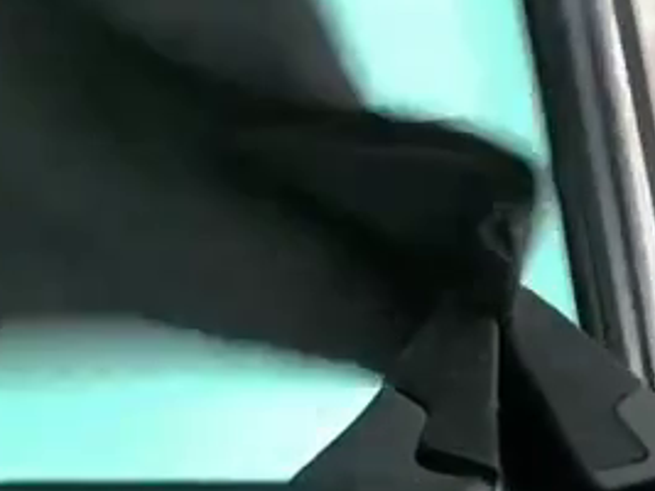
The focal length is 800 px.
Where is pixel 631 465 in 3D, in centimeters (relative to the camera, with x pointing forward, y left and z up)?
(6.0, -2.3, -1.7)

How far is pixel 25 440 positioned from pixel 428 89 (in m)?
0.14

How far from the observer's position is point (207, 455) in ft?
0.67

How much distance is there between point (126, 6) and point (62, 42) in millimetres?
16

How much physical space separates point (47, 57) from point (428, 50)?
114 mm

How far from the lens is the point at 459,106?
0.25 meters

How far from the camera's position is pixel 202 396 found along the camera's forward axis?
0.657 ft

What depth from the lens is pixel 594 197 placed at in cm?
25.9

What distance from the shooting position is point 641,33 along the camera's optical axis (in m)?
1.81

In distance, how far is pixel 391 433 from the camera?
0.07m

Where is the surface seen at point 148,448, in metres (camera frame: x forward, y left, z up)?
(0.195, 0.041, -0.047)

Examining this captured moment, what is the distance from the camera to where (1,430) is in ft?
0.58

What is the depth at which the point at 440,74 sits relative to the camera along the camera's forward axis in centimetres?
24.3

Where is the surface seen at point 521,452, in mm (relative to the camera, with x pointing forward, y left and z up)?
(82, -20, -21)

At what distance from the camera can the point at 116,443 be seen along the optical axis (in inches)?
7.51

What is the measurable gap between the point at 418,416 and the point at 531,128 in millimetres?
213
